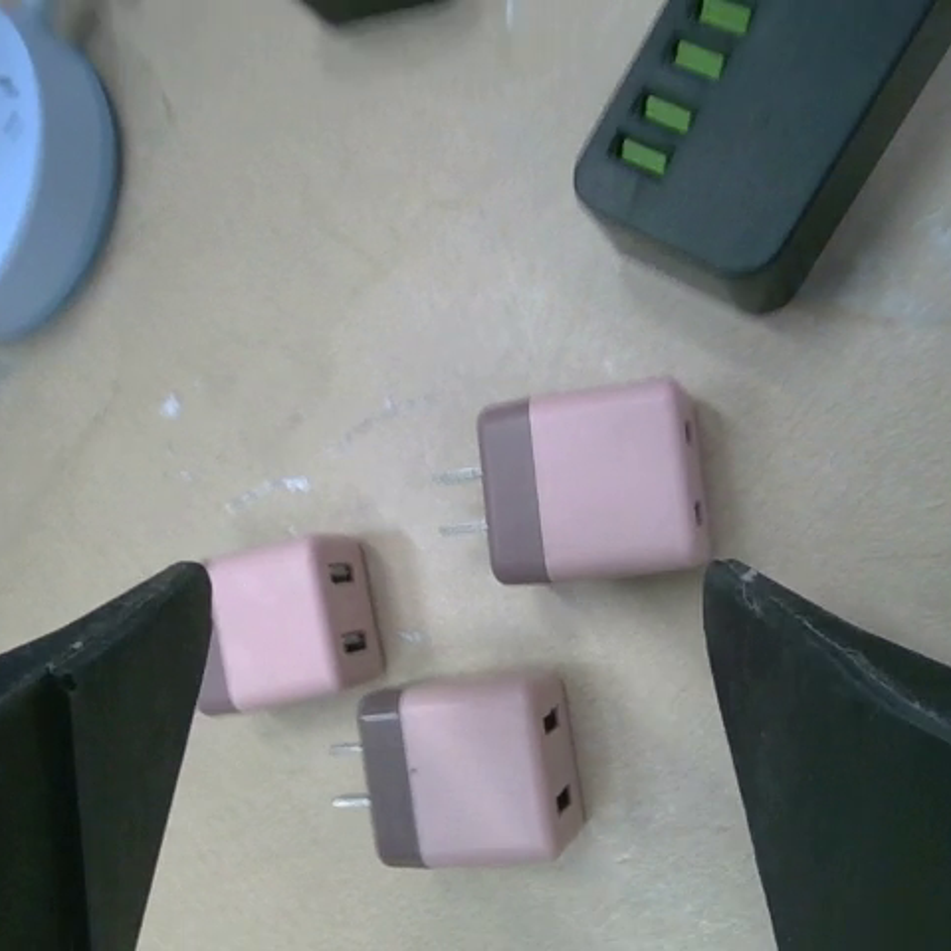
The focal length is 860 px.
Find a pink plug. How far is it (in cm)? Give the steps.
Pixel: (294, 634)
Opposite edges: (266, 546), (295, 702)
Size in the image = sqrt((295 - 266)^2 + (702 - 546)^2) = 159 px
Actual size: about 4.0 cm
Depth = focal length * actual size / size in the image = 860 * 4.0 / 159 = 21.6 cm
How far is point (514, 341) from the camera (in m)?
0.22
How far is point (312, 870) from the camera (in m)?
0.24
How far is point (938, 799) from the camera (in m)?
0.08
